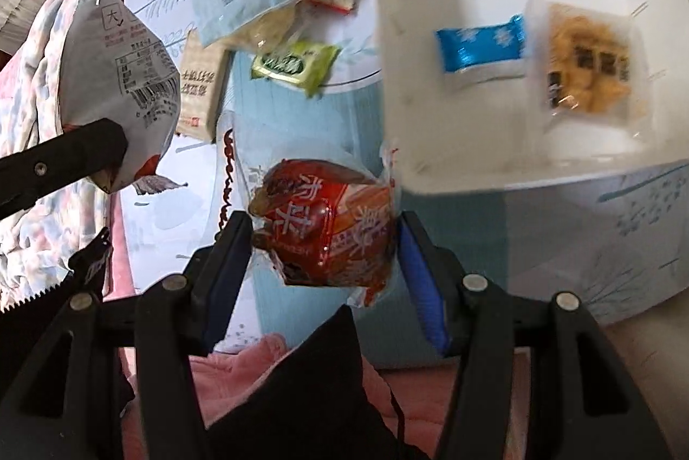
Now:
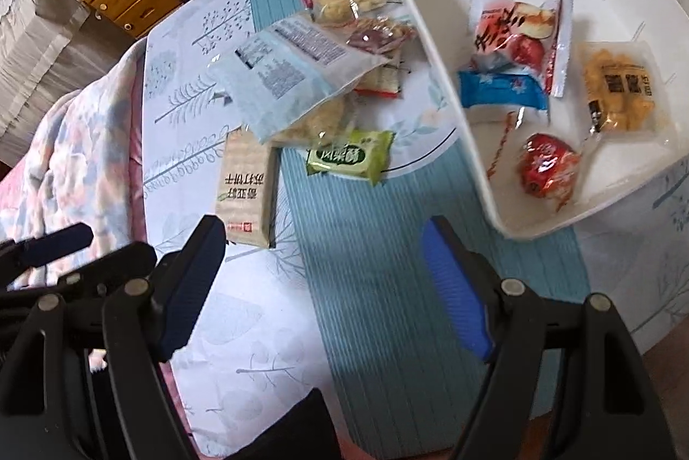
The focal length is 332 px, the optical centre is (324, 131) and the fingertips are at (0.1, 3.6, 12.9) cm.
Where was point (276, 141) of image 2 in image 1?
[226, 44]
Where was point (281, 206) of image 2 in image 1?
[227, 106]
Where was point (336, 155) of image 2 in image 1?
[278, 63]
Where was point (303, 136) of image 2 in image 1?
[247, 42]
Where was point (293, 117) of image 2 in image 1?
[237, 24]
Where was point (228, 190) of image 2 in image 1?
[183, 85]
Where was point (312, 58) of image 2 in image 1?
out of view
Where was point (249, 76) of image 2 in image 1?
out of view
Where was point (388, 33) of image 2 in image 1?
out of view
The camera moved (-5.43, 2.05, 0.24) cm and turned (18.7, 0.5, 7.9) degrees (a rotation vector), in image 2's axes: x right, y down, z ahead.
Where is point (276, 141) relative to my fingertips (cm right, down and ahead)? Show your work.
Match in image 1: (226, 44)
Lens distortion: too large to triangulate
Estimated depth ≈ 30.5 cm
Right of the camera = (x − centre x) × depth ÷ focal length = (276 − 324) × 30.5 ÷ 332 = -4.4 cm
Down from the camera = (y − centre y) × depth ÷ focal length = (141 − 131) × 30.5 ÷ 332 = 0.9 cm
From the fingertips = (right, down, depth) − fingertips = (-4.4, 0.9, 30.5) − (0.1, 3.6, 12.9) = (-4.5, -2.7, 17.6) cm
Between the fingers? no
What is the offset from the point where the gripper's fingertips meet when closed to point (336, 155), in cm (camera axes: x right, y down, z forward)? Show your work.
Match in image 1: (278, 63)
Lens distortion: small
Corrected for the turn = (278, 63) rotated by (-18.7, -0.5, -7.9) degrees = (274, 179)
Parallax in x = 274 − 336 = -62 px
Pixels from centre = 274 − 324 = -50 px
Depth = (focal length × move right − pixels from centre × move ahead) ÷ parallax = (332 × (-5.43) − (-50) × 0.24) ÷ (-62) = (-1802.76 − (-12)) ÷ (-62) = -1790.76 ÷ (-62) = 28.9 cm
Right of the camera = (x − centre x) × depth ÷ focal length = (336 − 324) × 28.9 ÷ 332 = 1.0 cm
Down from the camera = (y − centre y) × depth ÷ focal length = (155 − 131) × 28.9 ÷ 332 = 2.1 cm
From the fingertips = (right, down, depth) − fingertips = (1.0, 2.1, 28.9) − (0.1, 3.6, 12.9) = (0.9, -1.5, 16.0) cm
Between the fingers? no
